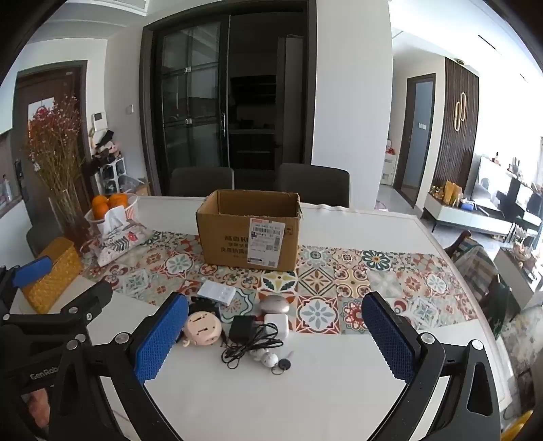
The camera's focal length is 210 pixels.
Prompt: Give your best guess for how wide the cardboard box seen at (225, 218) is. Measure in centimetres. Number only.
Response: 23.1

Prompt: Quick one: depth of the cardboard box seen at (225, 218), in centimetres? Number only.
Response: 44.6

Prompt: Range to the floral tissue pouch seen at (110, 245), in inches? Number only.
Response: 19.5

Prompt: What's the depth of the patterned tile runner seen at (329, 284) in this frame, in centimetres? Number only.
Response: 48.1

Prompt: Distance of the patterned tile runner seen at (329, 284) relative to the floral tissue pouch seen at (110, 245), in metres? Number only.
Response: 0.638

